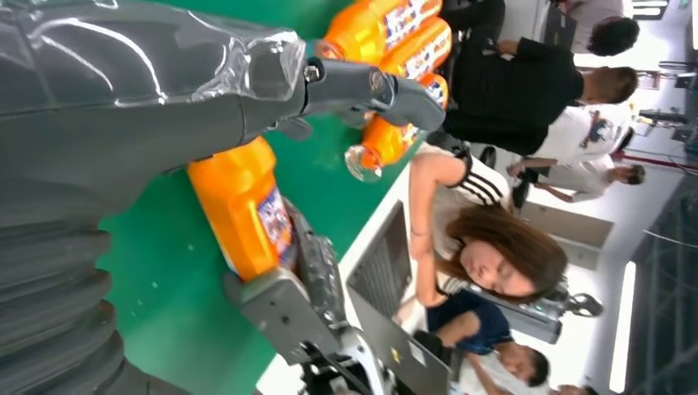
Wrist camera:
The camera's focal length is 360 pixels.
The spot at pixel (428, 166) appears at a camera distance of 74.4 cm.
